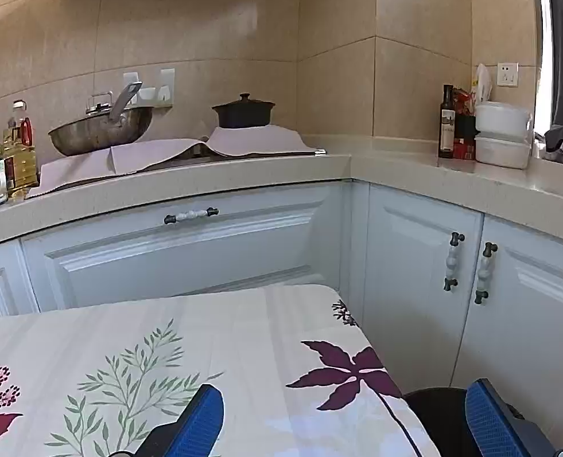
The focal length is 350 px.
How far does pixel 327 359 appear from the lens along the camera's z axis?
356 millimetres

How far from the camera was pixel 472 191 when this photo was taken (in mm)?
536

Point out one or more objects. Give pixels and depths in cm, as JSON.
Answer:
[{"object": "flowered tablecloth", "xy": [120, 369], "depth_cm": 35.6}]

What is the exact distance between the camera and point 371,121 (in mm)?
962

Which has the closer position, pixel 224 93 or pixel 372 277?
pixel 372 277

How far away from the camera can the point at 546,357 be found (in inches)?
17.10

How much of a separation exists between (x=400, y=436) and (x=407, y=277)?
0.552 metres

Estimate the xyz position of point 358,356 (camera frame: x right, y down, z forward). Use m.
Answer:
(0.083, 0.138, 0.357)

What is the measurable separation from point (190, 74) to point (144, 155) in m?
0.578

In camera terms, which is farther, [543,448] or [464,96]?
[464,96]

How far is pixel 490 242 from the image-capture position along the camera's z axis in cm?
51.9

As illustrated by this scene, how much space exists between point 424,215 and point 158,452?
694mm

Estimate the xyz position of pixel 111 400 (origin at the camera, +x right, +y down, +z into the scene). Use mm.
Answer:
(-185, 164, 303)

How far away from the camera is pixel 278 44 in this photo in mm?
1271

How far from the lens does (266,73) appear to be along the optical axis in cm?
128.4

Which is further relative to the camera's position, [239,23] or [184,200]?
[239,23]

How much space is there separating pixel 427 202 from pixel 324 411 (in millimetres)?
514

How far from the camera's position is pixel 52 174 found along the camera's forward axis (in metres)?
0.721
